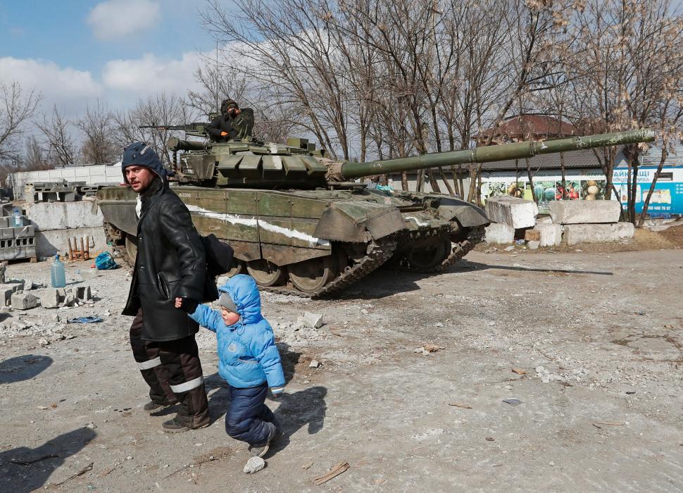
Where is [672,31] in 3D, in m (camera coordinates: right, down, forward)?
(8.05, -5.24, 14.52)

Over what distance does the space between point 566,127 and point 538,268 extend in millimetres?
7741

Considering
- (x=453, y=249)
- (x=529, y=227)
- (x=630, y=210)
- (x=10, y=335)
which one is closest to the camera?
(x=10, y=335)

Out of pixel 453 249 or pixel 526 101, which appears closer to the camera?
pixel 453 249

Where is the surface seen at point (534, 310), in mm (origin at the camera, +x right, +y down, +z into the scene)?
(2497, 835, 7734)

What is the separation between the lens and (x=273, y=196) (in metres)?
9.01

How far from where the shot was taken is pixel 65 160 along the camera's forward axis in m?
39.0

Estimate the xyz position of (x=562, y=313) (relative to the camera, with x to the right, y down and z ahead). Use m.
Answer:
(2.82, 0.85, 7.62)

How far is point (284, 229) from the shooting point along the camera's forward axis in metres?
8.93

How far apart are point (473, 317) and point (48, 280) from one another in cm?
751

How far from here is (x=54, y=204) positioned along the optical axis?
1403 centimetres

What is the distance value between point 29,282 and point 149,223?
277 inches

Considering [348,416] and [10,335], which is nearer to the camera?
[348,416]

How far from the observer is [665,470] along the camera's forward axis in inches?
138

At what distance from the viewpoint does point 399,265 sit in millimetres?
11180

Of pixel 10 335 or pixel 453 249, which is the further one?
pixel 453 249

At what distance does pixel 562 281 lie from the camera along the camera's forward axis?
9.77 meters

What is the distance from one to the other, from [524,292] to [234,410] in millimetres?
6298

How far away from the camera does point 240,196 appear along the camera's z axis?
31.1ft

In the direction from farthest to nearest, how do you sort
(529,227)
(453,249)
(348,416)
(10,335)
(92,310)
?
(529,227)
(453,249)
(92,310)
(10,335)
(348,416)

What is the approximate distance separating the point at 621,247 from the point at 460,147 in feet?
15.2

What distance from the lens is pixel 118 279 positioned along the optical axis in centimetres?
1059

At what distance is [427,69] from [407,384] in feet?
34.0
